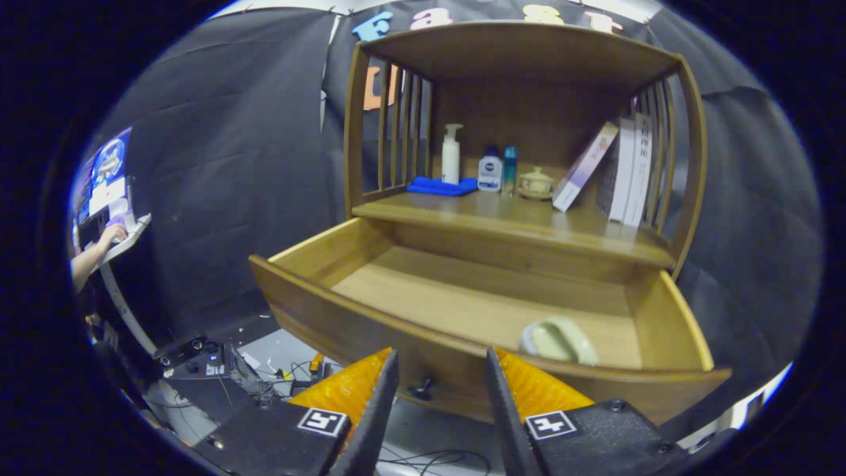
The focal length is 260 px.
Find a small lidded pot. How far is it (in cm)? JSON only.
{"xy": [536, 183], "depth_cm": 54.3}
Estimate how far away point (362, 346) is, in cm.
21.1
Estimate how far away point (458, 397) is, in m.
0.192
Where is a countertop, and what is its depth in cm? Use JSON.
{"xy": [522, 220], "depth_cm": 40.4}
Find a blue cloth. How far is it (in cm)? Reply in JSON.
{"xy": [441, 187], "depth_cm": 57.0}
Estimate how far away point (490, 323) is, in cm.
33.4
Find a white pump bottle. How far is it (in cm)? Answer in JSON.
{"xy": [451, 154], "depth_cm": 58.3}
